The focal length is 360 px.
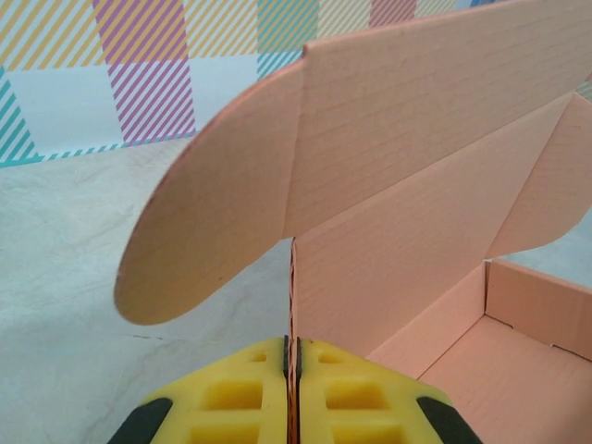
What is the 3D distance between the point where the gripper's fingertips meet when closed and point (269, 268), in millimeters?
171

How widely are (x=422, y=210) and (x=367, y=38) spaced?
7.0cm

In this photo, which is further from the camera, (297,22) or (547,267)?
(297,22)

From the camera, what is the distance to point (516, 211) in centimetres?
18.5

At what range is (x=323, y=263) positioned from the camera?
0.10m

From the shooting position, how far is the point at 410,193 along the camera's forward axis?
0.11 meters

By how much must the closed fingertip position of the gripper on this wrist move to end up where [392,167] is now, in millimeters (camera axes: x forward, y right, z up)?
(2, 26, 50)

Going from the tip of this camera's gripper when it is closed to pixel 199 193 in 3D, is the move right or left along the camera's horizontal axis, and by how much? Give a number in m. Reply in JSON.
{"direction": "left", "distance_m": 0.017}

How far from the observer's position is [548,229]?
18.6 cm

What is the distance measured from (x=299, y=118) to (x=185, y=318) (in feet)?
0.61

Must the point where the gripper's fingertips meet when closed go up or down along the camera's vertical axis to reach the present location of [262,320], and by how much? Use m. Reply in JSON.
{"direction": "down", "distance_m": 0.025}

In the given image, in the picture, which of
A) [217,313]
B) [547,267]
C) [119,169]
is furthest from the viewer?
[119,169]

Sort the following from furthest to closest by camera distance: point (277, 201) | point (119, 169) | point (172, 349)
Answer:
point (119, 169), point (172, 349), point (277, 201)

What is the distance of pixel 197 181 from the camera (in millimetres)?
61

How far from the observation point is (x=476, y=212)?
0.15 m

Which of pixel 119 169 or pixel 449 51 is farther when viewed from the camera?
pixel 119 169

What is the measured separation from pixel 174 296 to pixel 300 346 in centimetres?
3.1

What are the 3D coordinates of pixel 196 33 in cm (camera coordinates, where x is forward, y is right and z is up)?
(40.3, -10.5, 21.2)

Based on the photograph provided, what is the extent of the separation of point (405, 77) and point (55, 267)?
26.2cm

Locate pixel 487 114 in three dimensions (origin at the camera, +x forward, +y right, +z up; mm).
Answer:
(113, 62, 34)

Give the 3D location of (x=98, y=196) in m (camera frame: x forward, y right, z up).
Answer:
(0.320, -0.171, 0.024)

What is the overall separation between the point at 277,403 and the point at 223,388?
0.046 feet

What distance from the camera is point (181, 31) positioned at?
15.53 inches

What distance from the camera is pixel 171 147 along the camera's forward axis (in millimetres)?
403

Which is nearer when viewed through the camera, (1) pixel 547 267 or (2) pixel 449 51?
(2) pixel 449 51

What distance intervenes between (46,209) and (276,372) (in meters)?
0.31

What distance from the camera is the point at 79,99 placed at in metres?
0.38
